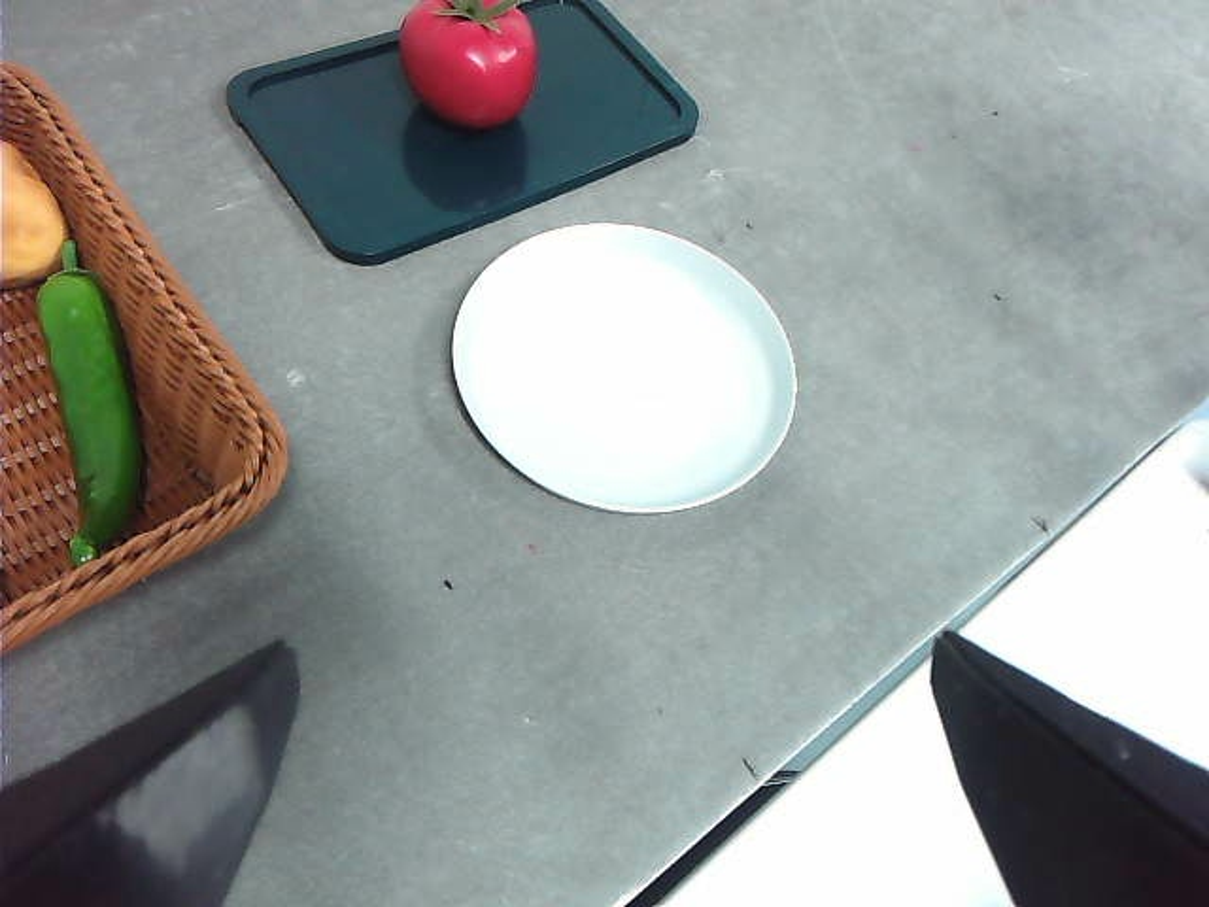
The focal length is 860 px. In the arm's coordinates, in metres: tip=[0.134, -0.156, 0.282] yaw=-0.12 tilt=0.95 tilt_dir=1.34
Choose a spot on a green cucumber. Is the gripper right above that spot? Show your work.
Green cucumber: pixel (91, 407)
Spot straight below the gripper: (521, 893)
Offset right in the image ≈ -0.198 m
Offset up in the image ≈ 0.180 m
Image right, in the arm's axes = (cos(yaw), sin(yaw)) = (cos(-0.12), sin(-0.12)) = (0.993, -0.120)
Image up, in the arm's axes = (-sin(yaw), cos(yaw)) = (0.120, 0.993)
Move = offset right × image right + offset up × image up = -0.198 × (0.993, -0.120) + 0.180 × (0.120, 0.993) = (-0.175, 0.202) m
Goal = tip + move = (0.134, -0.156) + (-0.175, 0.202) = (-0.041, 0.046) m
Length of the move = √((-0.175)² + 0.202²) = 0.267 m
Lined up (within 0.02 m)? 0.267 ≥ 0.02, so no
